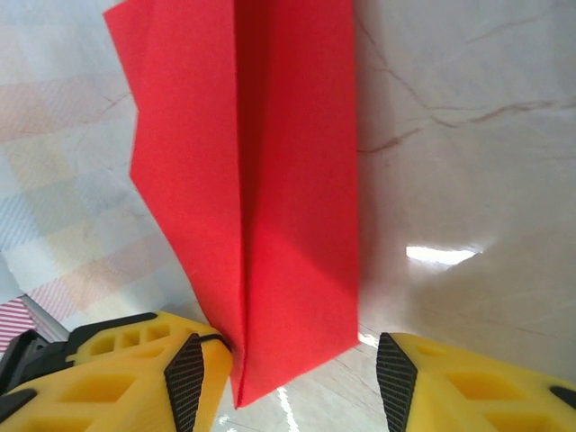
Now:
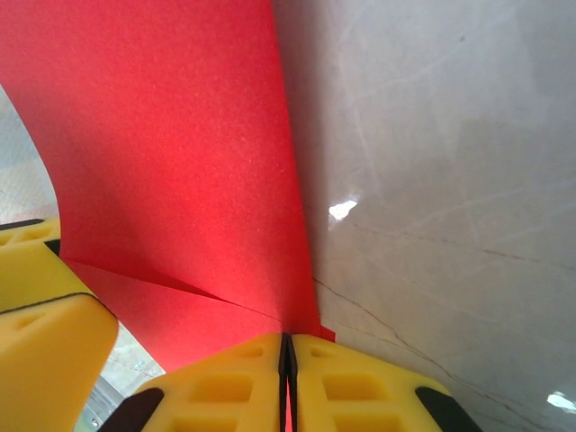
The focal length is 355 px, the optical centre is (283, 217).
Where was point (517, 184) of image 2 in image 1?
[534, 289]
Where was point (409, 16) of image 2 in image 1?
[454, 190]
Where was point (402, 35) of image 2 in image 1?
[450, 199]
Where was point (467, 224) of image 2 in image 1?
[503, 311]
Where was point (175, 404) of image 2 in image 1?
on the gripper
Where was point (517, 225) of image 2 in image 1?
[538, 313]
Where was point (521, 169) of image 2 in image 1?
[535, 280]
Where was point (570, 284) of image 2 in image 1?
out of view
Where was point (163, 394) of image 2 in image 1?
on the gripper
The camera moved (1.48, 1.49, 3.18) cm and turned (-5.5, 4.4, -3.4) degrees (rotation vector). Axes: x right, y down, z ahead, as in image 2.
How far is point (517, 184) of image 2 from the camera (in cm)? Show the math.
In image 1: (534, 289)
Lens distortion: small
With the camera's turn undone = (534, 289) rotated by (5.5, -4.4, 3.4) degrees = (488, 264)
Parallax in y = 264 - 184 = 80 px
Pixels from centre = 264 - 217 = 47 px
Depth = (focal length * move down - pixels from centre * move ahead) / parallax = (355 * 1.49 - 47 * 3.18) / 80 = (528.95 - 149.46) / 80 = 379.49 / 80 = 4.7 cm
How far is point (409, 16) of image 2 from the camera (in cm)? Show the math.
In image 1: (454, 190)
Lens distortion: small
With the camera's turn undone = (454, 190) rotated by (5.5, -4.4, 3.4) degrees = (425, 166)
Parallax in y = 166 - 16 = 150 px
Pixels from centre = 166 - 217 = -51 px
Depth = (focal length * move down - pixels from centre * move ahead) / parallax = (355 * 1.49 - (-51) * 3.18) / 150 = (528.95 - (-162.18)) / 150 = 691.13 / 150 = 4.6 cm
